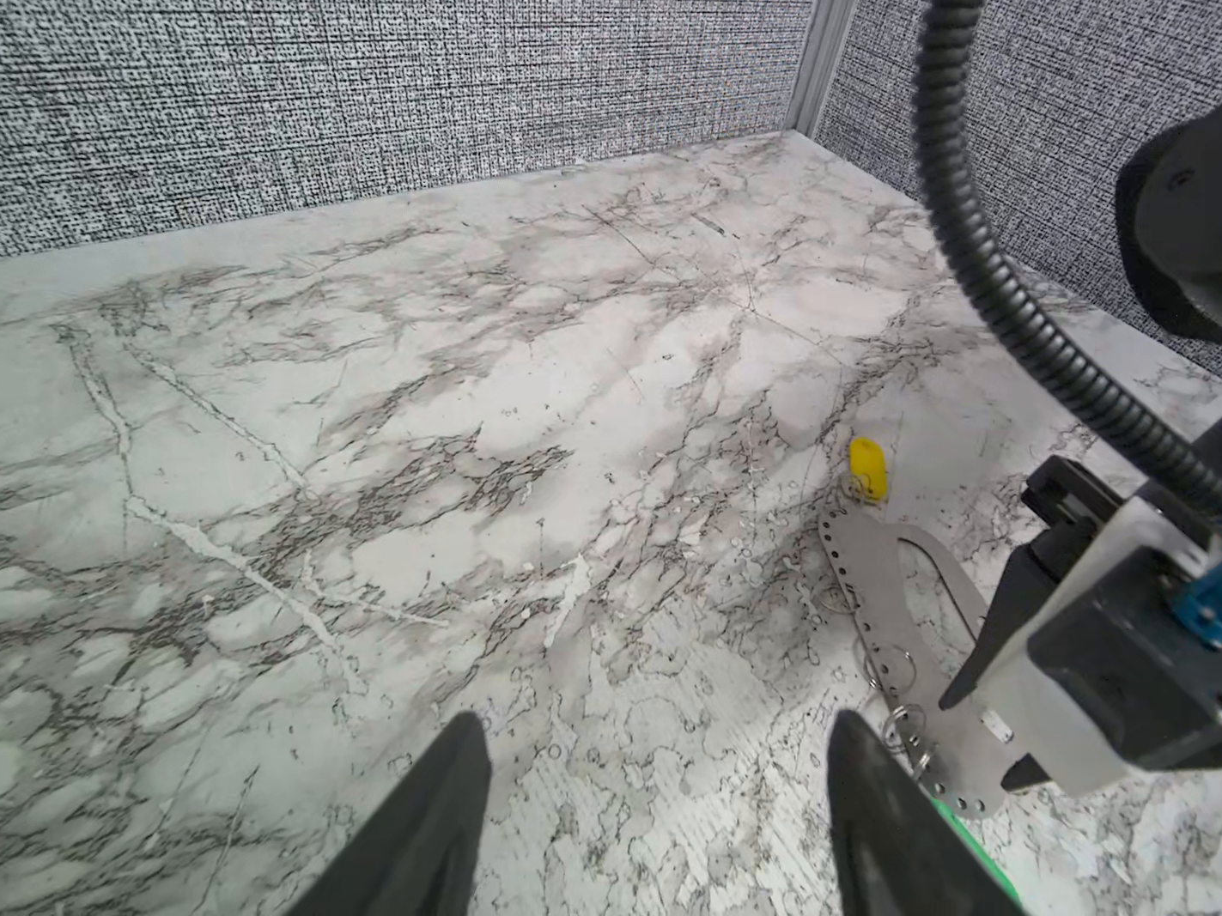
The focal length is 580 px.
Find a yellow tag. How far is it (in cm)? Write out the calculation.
Location: (869, 468)
Edges: (865, 437), (871, 503)
Apparent span = sqrt((871 - 865)^2 + (503 - 437)^2) = 66 px
True span ≈ 4.2 cm
Distance from the camera = focal length * true span / apparent span = 580 * 4.2 / 66 = 36.9 cm
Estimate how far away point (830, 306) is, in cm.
49.9
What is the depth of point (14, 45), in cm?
36.1
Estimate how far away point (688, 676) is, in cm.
26.6
